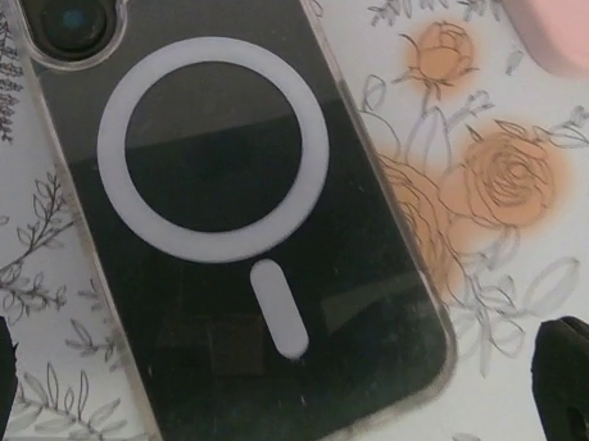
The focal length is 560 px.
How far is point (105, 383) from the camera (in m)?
0.133
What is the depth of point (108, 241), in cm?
13.0
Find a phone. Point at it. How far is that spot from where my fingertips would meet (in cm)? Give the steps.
Where the fingertips would meet: pixel (274, 346), depth ≈ 9.5 cm
Phone: pixel (282, 321), depth ≈ 13.0 cm
Ahead = object depth - fingertip depth = 13.0 - 9.5 = 3.5 cm
Right of the fingertips ≈ 0.3 cm
Down from the fingertips ≈ 0.7 cm
Total distance = sqrt(ahead^2 + right^2 + down^2) = sqrt(3.5^2 + 0.3^2 + 0.7^2) = 3.6 cm
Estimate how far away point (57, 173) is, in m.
0.141
